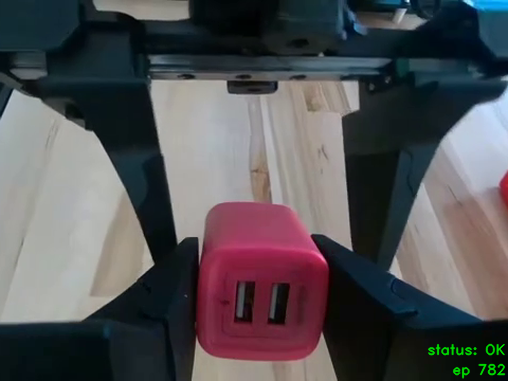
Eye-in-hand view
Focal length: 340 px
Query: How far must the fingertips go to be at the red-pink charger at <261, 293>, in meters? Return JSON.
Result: {"value_m": 0.028}
